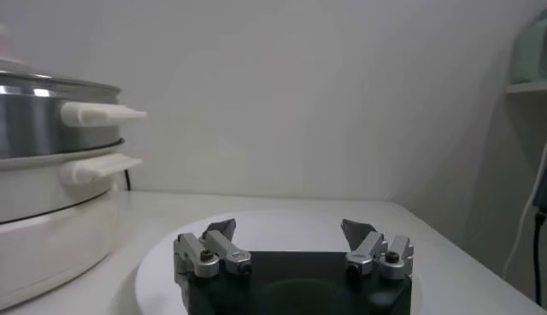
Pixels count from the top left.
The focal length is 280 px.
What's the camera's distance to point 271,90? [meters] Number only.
0.611
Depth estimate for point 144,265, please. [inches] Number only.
11.8
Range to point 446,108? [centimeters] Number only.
61.8
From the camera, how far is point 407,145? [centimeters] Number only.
63.5
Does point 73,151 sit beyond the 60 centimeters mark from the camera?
no
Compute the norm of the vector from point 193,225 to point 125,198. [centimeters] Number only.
29.5
